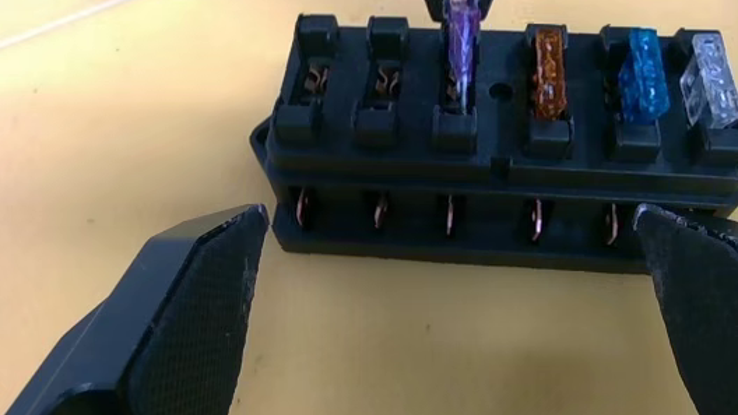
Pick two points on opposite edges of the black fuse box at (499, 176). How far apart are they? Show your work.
Actual span ≈ 5.1 cm
Endpoints: (495, 263), (507, 31)
Apparent span = √((507 - 495)² + (263 - 31)²) = 232 px
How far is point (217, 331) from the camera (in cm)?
7.7
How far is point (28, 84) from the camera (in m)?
0.15
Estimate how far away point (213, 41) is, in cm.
15.7
